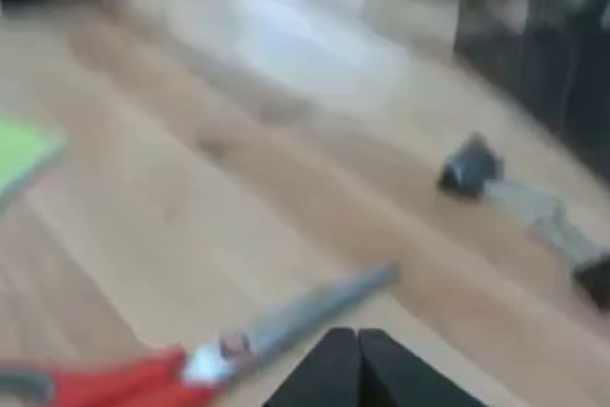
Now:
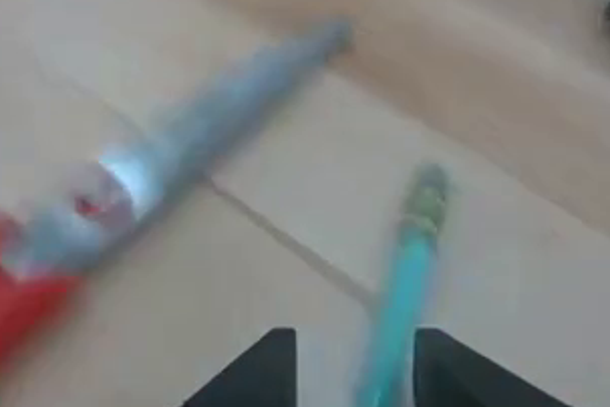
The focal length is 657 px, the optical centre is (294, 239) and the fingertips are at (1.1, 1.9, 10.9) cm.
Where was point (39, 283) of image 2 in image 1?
[196, 387]
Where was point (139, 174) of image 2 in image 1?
[260, 337]
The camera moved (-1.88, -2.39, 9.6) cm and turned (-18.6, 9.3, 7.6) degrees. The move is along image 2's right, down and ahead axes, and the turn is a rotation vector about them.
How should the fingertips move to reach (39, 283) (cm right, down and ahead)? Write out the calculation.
Same point in image 1: (196, 387)
Lens distortion: small
With the camera's turn undone = (196, 387) rotated by (18.6, -9.3, -7.6) degrees = (93, 192)
Shift in y = 192 - 283 = -91 px
Pixels from centre = 192 - 239 = -47 px
Depth = (focal length * move down - pixels from centre * move ahead) / shift = (657 * (-2.39) - (-47) * 9.6) / (-91) = (-1570.23 - (-451.2)) / (-91) = -1119.03 / (-91) = 12.3 cm
Right of the camera = (x - centre x) * depth / focal length = (39 - 294) * 12.3 / 657 = -4.8 cm
Down from the camera = (y - centre y) * depth / focal length = (283 - 239) * 12.3 / 657 = 0.8 cm
Offset = (right, down, depth) - fingertips = (-4.8, 0.8, 12.3) - (1.1, 1.9, 10.9) = (-5.9, -1.1, 1.4) cm
If I closed now, would that point be between the fingertips? no
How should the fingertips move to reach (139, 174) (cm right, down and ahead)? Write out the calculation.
Same point in image 1: (260, 337)
Lens distortion: small
With the camera's turn undone = (260, 337) rotated by (18.6, -9.3, -7.6) degrees = (150, 133)
Shift in y = 133 - 174 = -41 px
Pixels from centre = 133 - 239 = -106 px
Depth = (focal length * move down - pixels from centre * move ahead) / shift = (657 * (-2.39) - (-106) * 9.6) / (-41) = (-1570.23 - (-1017.6)) / (-41) = -552.63 / (-41) = 13.5 cm
Right of the camera = (x - centre x) * depth / focal length = (139 - 294) * 13.5 / 657 = -3.2 cm
Down from the camera = (y - centre y) * depth / focal length = (174 - 239) * 13.5 / 657 = -1.3 cm
Offset = (right, down, depth) - fingertips = (-3.2, -1.3, 13.5) - (1.1, 1.9, 10.9) = (-4.3, -3.2, 2.6) cm
If I closed now, would that point be between the fingertips? no
